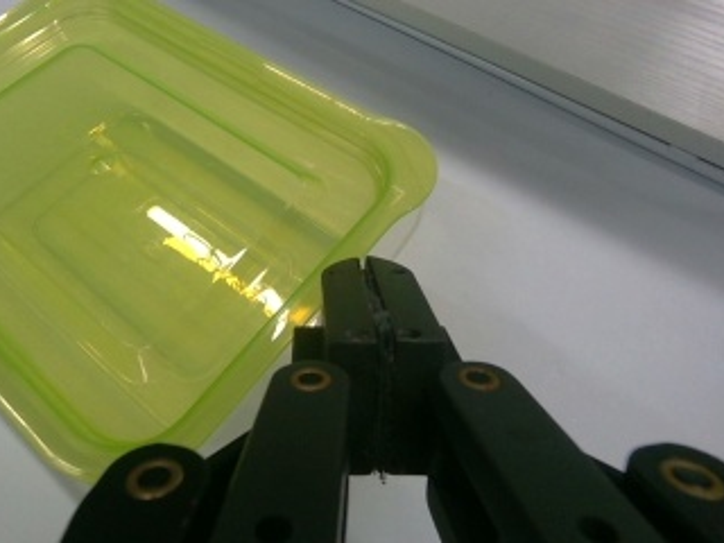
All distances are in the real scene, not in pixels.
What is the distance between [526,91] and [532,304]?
0.315 feet

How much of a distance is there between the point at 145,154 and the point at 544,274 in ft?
0.512

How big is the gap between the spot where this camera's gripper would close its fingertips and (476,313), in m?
0.063

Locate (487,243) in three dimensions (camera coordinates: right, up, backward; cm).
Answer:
(4.3, 1.0, -17.5)

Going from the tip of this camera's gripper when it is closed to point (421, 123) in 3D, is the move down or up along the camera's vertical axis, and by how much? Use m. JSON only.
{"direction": "up", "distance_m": 0.066}

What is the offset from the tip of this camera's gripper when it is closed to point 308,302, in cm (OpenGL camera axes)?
(-1.7, -0.4, -4.8)

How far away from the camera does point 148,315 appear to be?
16.0 centimetres

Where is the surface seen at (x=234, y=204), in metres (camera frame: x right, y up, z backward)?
(-0.048, 0.025, -0.181)

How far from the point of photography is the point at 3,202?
0.587 ft

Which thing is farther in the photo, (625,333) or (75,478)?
(625,333)

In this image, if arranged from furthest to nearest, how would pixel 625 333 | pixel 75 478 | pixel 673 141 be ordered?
pixel 673 141 → pixel 625 333 → pixel 75 478

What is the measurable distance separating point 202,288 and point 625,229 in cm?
14.8

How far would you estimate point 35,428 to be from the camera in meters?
0.142

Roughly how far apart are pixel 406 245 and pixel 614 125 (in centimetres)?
9.5

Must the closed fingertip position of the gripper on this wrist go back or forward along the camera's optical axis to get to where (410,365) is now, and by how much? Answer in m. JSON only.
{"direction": "back", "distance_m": 0.033}

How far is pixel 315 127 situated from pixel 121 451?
13.6cm

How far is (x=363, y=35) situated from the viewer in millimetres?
224

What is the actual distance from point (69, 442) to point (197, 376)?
0.041 meters

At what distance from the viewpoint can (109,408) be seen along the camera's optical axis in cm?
14.0

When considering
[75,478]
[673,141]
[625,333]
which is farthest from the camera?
[673,141]

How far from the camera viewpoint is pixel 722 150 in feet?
0.588

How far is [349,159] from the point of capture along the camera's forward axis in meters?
0.191

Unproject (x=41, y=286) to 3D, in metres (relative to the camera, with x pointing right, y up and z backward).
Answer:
(-0.113, -0.005, -0.164)

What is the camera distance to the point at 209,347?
0.512 feet

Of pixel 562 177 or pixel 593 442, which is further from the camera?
pixel 562 177

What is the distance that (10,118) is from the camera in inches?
7.79

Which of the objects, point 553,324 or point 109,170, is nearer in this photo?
point 553,324
